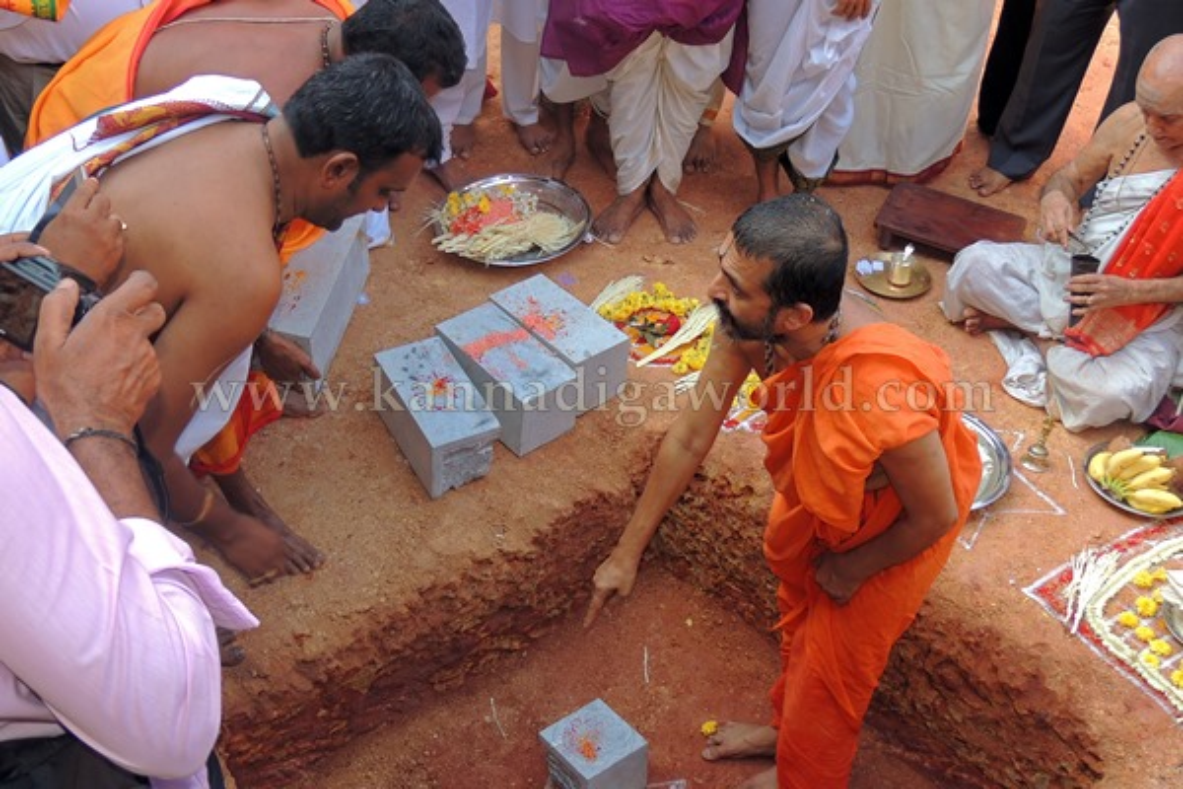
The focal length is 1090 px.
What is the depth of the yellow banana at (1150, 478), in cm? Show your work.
Edges: (1130, 479), (1173, 478)
True size ~ 17.9 cm
Size in pixels = sqrt((1173 - 1130)**2 + (479 - 478)**2) = 43 px
Distance = focal length * true size / size in pixels = 1090 * 17.9 / 43 = 453.7 cm
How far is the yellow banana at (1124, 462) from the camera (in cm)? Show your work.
Edges: (1104, 468), (1148, 459)
True size ~ 18.9 cm
Size in pixels = sqrt((1148 - 1104)**2 + (468 - 459)**2) = 45 px
Distance = focal length * true size / size in pixels = 1090 * 18.9 / 45 = 457.8 cm
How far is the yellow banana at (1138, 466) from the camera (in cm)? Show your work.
Edges: (1108, 476), (1158, 454)
True size ~ 23.0 cm
Size in pixels = sqrt((1158 - 1108)**2 + (476 - 454)**2) = 55 px
Distance = focal length * true size / size in pixels = 1090 * 23.0 / 55 = 455.8 cm
